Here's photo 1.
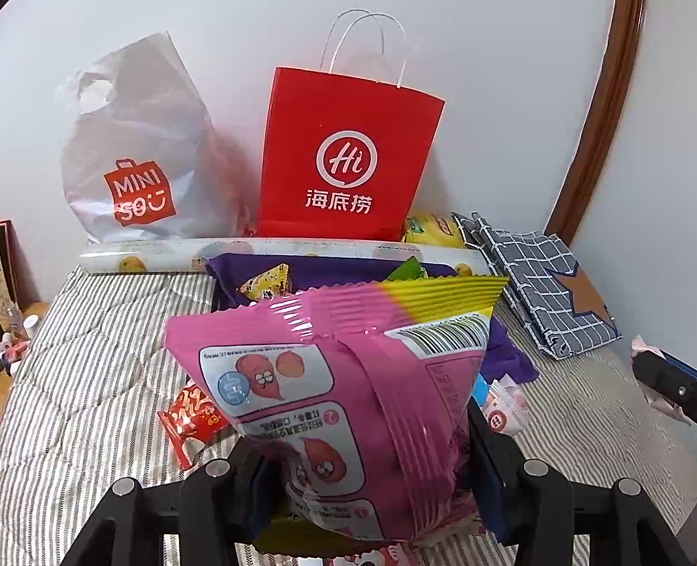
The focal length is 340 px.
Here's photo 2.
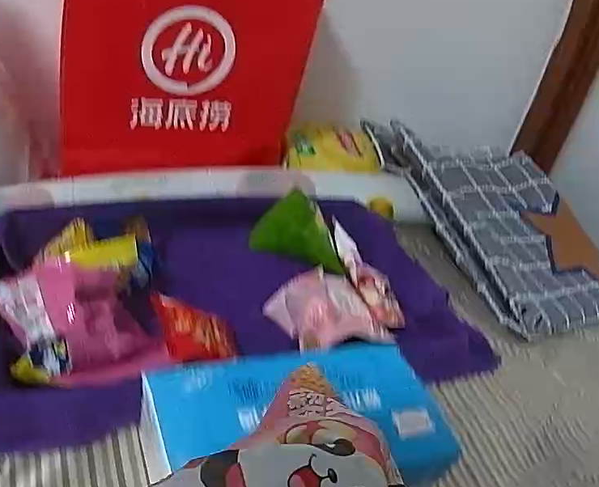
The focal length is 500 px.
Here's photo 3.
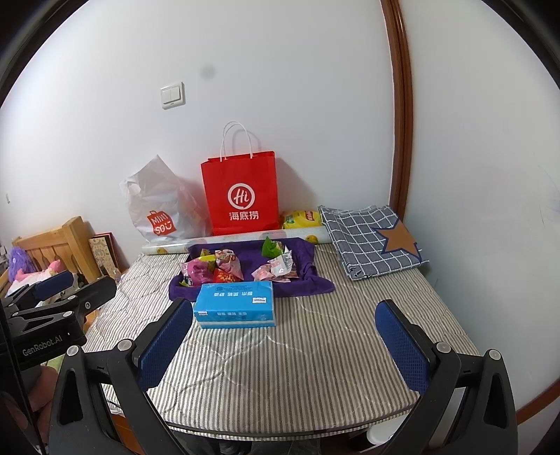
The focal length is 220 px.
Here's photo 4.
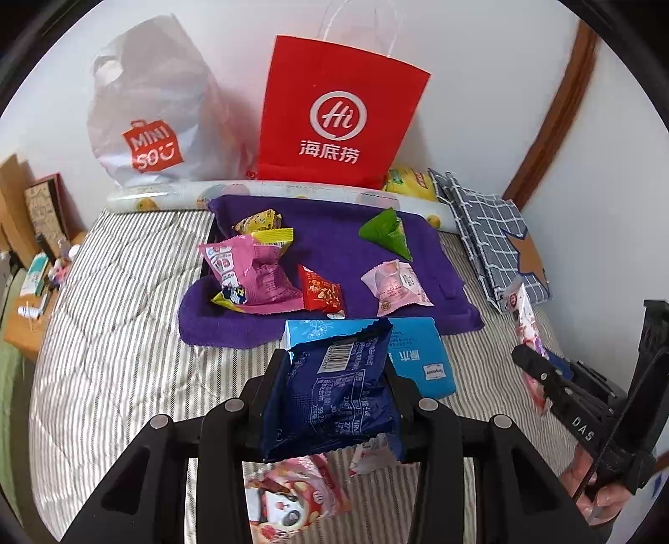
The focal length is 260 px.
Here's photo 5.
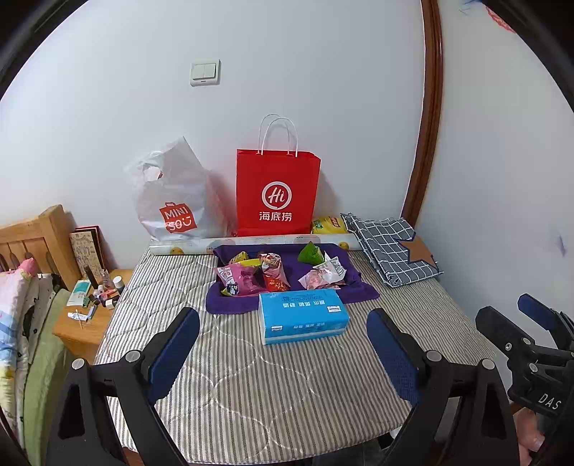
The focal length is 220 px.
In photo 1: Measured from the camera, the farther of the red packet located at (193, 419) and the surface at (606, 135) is the surface at (606, 135).
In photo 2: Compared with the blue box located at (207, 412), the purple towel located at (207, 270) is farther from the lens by one hundred eighty-three millimetres.
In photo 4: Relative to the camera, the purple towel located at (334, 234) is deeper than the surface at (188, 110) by one hundred thirty-nine millimetres.
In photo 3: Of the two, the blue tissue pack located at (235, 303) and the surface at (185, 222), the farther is the surface at (185, 222).
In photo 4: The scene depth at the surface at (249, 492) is one hundred forty-one millimetres.
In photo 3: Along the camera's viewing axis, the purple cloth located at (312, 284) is four hundred seventy-five millimetres out.
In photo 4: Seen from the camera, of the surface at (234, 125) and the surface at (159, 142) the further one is the surface at (234, 125).
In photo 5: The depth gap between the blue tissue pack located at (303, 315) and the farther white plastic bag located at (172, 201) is one hundred forty-eight millimetres.
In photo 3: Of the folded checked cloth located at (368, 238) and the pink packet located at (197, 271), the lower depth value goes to the pink packet.
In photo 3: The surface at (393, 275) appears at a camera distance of five hundred fifteen millimetres.
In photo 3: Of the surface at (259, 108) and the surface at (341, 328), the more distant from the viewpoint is the surface at (259, 108).
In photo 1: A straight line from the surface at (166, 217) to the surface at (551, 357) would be five hundred sixty-six millimetres long.
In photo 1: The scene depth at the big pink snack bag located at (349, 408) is seventy-two millimetres.
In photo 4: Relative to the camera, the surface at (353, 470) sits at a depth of one hundred ninety-eight millimetres.
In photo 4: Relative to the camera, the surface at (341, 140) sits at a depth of three hundred fifty-seven millimetres.
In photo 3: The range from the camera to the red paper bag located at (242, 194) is six hundred forty-five millimetres.
